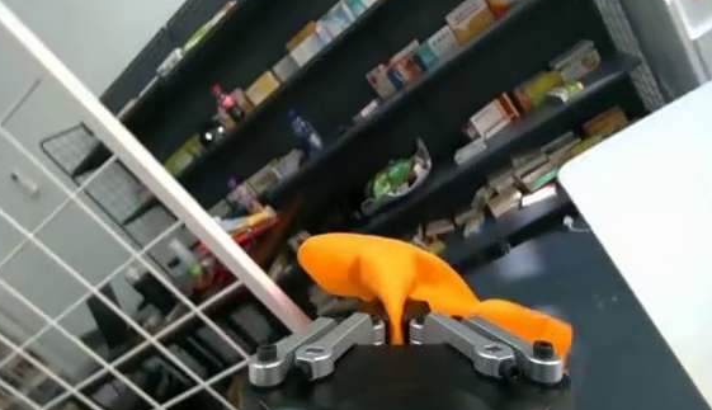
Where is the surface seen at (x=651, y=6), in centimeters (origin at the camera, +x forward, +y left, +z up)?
(126.4, -92.9, 62.1)

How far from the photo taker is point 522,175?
173.4cm

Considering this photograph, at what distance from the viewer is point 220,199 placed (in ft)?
7.171

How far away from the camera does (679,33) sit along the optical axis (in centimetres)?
124.6

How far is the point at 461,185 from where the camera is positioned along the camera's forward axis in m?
1.905

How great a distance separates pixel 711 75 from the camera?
128.0cm

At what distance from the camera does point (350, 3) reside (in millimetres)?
1514

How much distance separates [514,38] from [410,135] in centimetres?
57.0

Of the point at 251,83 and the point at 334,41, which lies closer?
the point at 334,41

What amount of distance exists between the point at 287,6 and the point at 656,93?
1.452 m

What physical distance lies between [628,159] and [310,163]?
54.10 inches

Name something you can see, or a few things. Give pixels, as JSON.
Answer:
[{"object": "orange cloth", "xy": [386, 274]}]

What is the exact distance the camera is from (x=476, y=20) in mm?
1540

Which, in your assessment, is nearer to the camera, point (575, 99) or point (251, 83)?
point (575, 99)

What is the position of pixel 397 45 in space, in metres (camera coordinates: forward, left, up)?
(1.711, -0.174, 0.657)

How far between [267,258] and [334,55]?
925 mm

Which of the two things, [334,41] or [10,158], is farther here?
[10,158]

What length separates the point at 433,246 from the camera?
6.430ft
